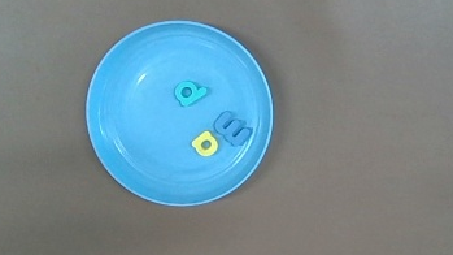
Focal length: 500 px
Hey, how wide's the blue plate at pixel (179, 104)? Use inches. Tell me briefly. I'd put it at 7.7 inches.
